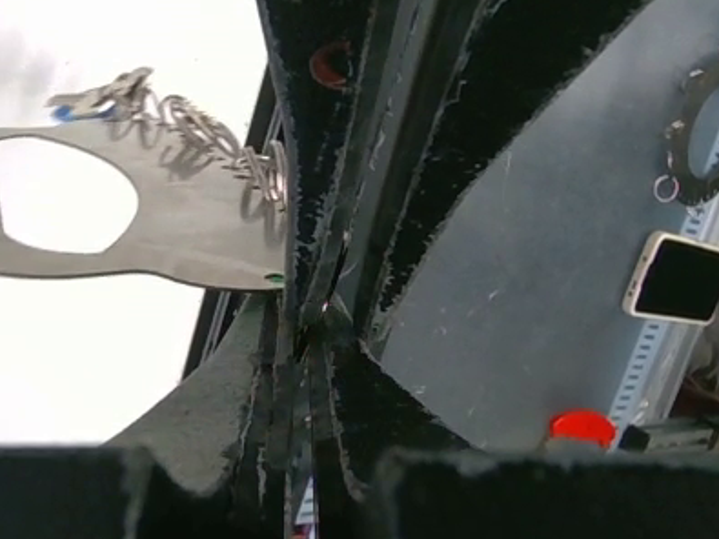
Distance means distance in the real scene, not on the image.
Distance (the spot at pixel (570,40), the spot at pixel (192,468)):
52 mm.
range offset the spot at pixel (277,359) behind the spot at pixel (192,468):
36 mm.
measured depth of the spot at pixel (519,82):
78 mm.
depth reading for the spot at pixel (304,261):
110 mm.
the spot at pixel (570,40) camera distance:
73 mm.
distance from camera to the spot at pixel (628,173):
660 mm.
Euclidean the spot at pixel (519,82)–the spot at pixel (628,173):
620 mm.
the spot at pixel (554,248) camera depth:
634 mm.
